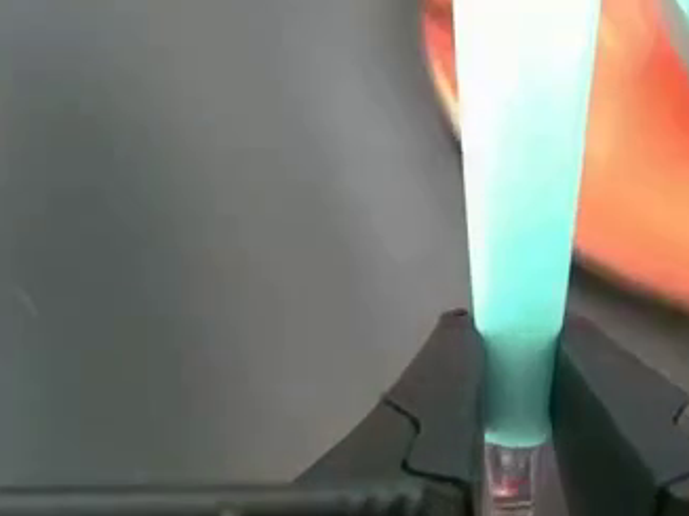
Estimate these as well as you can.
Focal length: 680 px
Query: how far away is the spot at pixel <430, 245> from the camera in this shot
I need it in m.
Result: 0.263 m
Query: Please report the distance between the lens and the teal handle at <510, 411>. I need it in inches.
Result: 3.7 in
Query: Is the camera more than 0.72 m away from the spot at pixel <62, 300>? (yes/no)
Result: No
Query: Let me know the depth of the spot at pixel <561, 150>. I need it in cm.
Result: 7.5 cm
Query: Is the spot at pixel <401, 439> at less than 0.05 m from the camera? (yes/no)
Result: No
